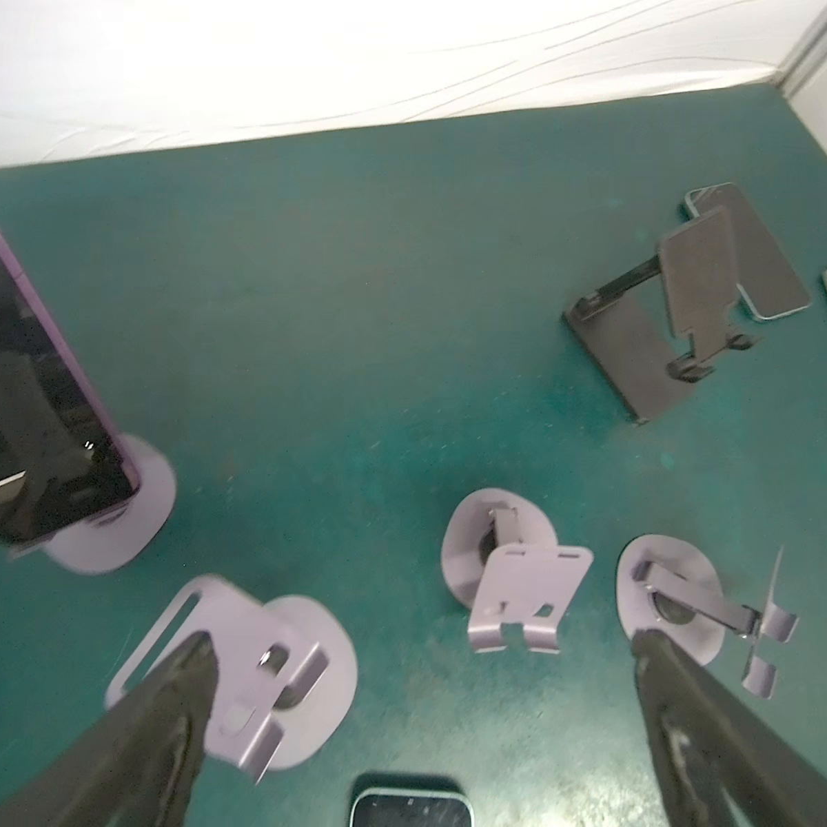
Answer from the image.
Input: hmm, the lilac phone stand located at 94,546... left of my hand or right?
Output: Left.
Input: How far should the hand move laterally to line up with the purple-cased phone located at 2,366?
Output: 190 mm to the left.
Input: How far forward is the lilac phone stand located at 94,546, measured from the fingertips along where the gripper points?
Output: ~171 mm.
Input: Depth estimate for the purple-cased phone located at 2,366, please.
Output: ~212 mm.
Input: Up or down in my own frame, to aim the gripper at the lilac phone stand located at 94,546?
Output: Down.
